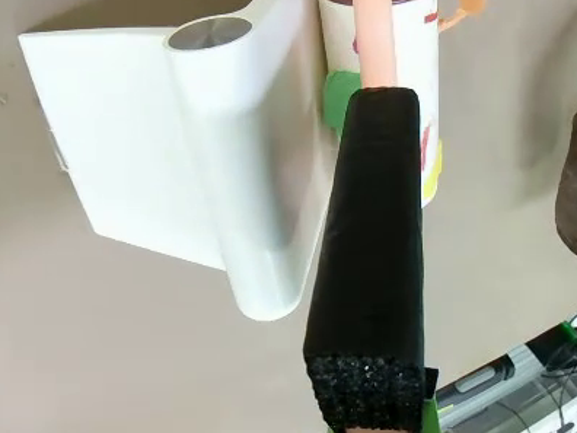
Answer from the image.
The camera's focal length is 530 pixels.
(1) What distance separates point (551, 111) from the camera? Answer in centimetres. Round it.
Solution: about 32cm
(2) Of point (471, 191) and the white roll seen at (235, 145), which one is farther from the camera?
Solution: point (471, 191)
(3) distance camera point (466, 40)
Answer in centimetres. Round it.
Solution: about 26cm
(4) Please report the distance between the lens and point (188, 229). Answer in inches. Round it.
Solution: about 8in
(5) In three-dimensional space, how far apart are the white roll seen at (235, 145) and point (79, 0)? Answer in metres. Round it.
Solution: about 0.10m
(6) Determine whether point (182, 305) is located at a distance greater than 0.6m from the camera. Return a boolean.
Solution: false
